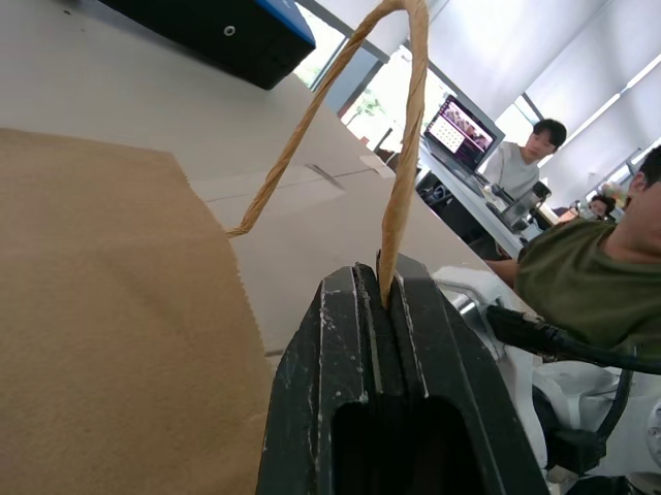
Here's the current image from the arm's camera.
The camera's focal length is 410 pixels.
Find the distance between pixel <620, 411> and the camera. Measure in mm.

approx. 233mm

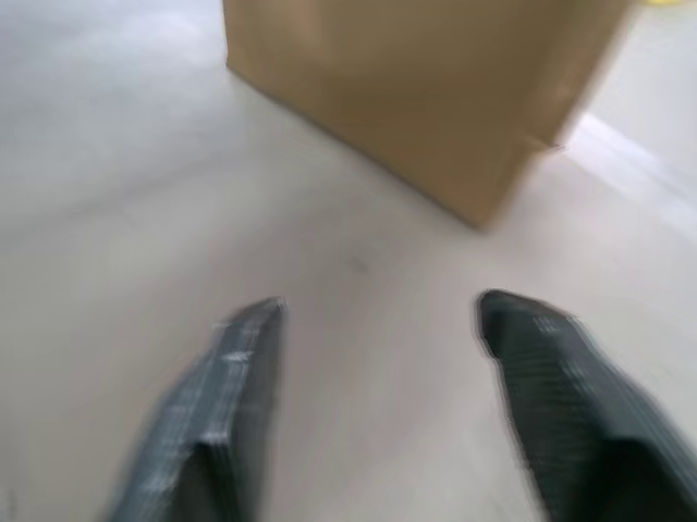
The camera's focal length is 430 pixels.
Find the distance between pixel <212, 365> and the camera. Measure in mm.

approx. 68mm

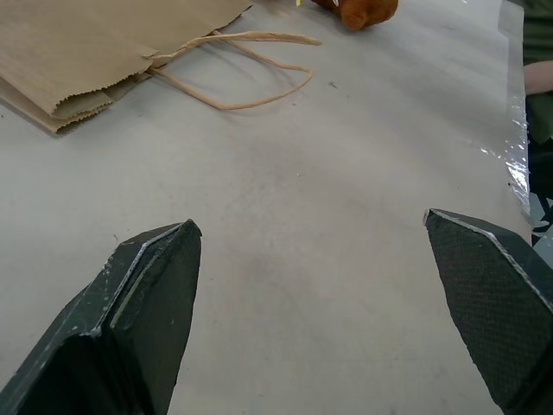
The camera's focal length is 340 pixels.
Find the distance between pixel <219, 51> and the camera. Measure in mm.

approx. 266mm

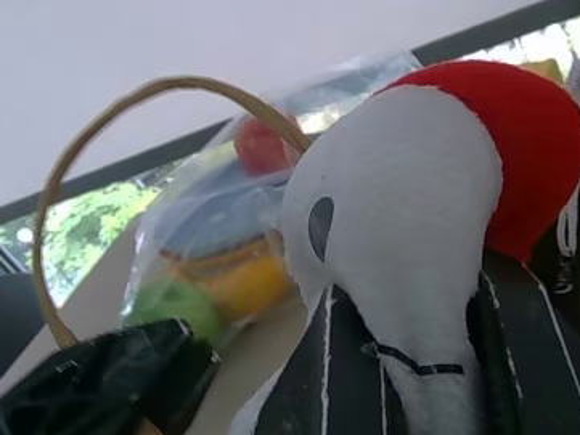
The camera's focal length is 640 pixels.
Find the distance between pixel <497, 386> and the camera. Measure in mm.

approx. 63mm

